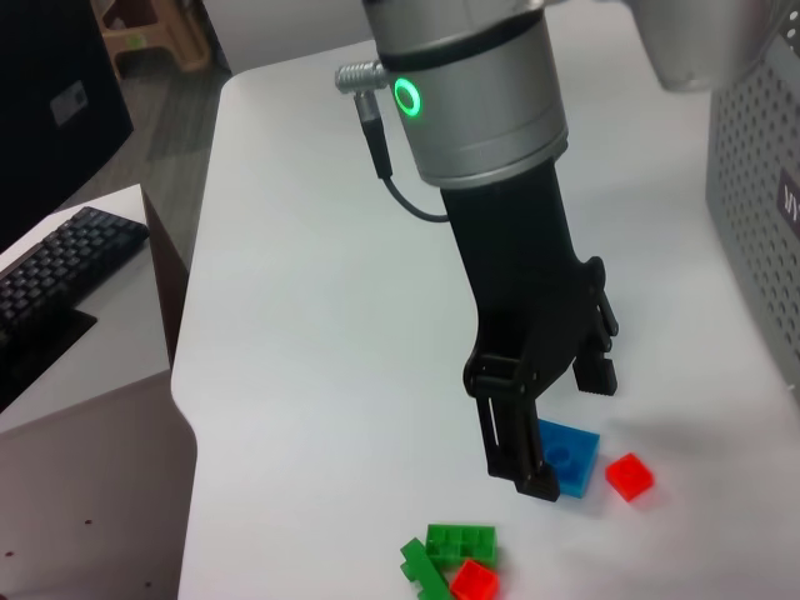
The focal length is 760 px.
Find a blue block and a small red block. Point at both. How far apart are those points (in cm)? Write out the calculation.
Blue block: at (571, 460), depth ≈ 36.3 cm
Small red block: at (628, 475), depth ≈ 35.3 cm
Offset in the image plane ≈ 2.4 cm
Depth offset = 36.3 − 35.3 = 1.0 cm
Total distance = √(offset in the image plane² + depth offset²) = √(2.4² + 1.0²) = 2.6 cm
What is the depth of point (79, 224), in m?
0.950
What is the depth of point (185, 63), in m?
2.538
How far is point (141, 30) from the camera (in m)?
2.493
